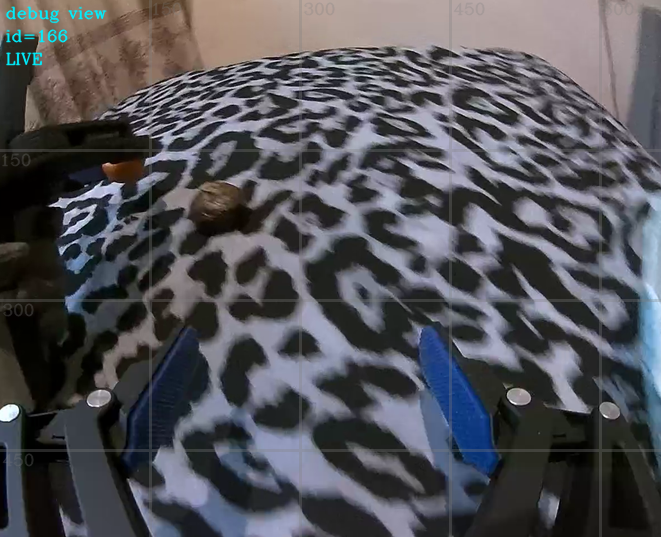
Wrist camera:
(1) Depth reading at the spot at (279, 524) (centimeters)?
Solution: 11.2 cm
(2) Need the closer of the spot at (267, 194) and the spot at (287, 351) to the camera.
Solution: the spot at (287, 351)
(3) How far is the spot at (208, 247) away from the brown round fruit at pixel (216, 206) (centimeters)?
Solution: 2.8 cm
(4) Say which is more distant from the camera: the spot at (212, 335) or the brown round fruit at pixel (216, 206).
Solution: the brown round fruit at pixel (216, 206)
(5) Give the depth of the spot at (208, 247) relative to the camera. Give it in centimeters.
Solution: 22.1 cm
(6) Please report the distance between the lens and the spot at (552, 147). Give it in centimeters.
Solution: 24.3 cm
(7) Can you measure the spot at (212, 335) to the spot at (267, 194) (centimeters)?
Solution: 11.7 cm
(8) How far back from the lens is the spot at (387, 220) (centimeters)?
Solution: 21.4 cm
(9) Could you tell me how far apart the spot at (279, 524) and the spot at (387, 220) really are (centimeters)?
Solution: 17.8 cm
